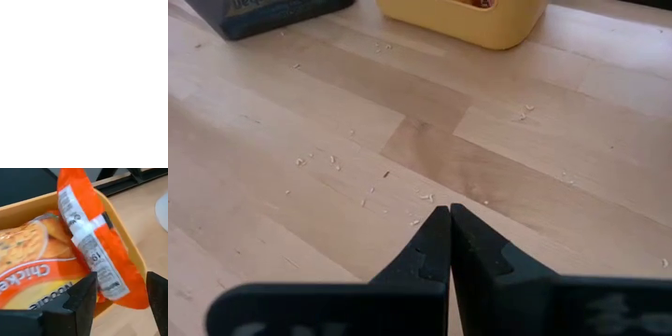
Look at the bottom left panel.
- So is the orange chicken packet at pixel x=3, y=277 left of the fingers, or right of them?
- Left
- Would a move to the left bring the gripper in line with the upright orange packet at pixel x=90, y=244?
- Yes
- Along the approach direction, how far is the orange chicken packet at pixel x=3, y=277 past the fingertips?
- 0.5 cm
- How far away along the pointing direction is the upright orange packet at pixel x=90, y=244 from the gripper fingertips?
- 1.0 cm
